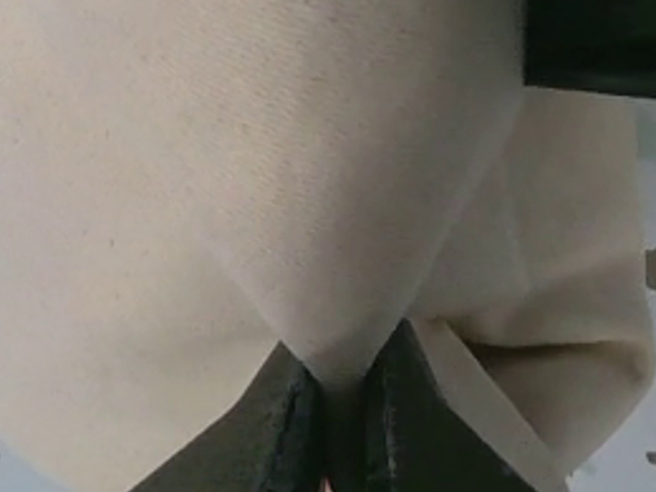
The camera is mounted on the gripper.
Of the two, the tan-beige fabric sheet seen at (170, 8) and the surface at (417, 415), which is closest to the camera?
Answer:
the surface at (417, 415)
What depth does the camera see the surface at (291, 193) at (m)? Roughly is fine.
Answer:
0.12 meters
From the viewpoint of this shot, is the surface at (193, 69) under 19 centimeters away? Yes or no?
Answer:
yes
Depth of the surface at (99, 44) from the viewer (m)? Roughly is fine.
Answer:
0.14 meters
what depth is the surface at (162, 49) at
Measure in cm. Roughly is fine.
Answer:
13 centimeters
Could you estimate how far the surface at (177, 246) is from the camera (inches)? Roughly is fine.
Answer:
6 inches
